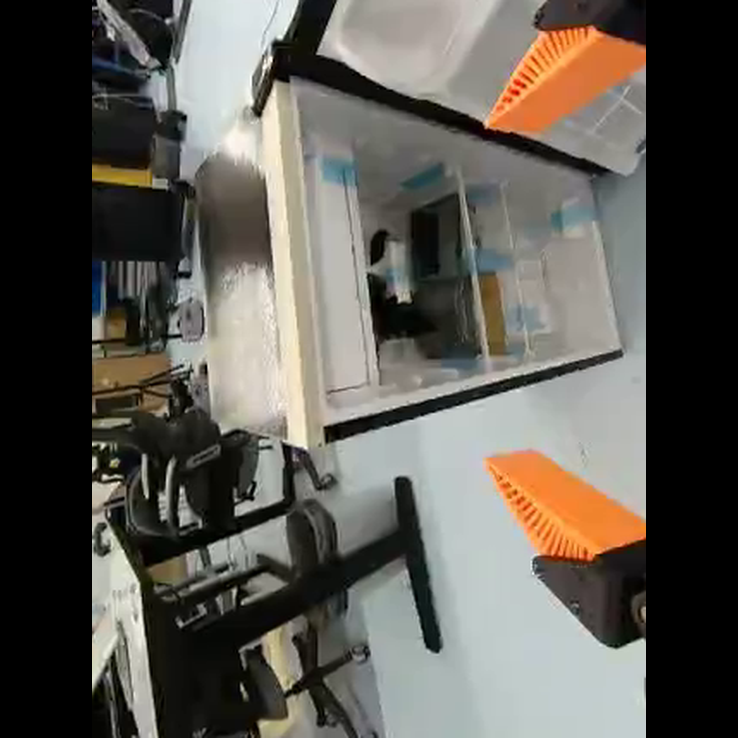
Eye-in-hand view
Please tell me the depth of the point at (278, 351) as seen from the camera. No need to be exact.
51 cm
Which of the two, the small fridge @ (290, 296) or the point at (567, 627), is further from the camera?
The point at (567, 627)
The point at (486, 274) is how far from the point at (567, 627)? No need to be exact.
91 cm
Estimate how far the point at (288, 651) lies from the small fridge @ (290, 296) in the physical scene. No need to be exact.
252 cm
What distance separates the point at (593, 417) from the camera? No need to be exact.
97 cm
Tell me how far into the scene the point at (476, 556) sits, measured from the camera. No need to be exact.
135 cm
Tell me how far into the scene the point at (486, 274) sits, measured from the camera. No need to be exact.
81 cm
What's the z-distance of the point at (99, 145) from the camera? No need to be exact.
362 cm
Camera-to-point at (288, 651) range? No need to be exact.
246 cm
